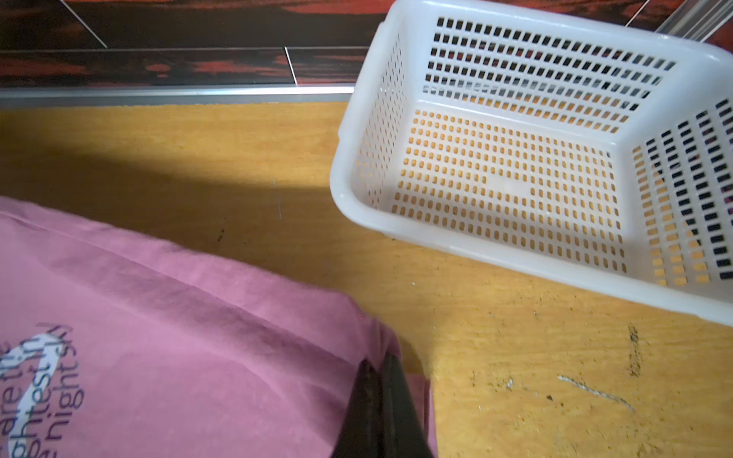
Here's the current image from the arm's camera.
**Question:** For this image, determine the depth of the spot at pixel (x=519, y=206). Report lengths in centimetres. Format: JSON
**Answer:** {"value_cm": 29.5}

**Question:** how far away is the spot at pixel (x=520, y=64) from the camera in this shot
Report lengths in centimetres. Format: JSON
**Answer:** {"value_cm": 29.4}

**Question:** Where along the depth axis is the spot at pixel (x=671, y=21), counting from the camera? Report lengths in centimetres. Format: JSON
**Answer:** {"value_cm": 32.7}

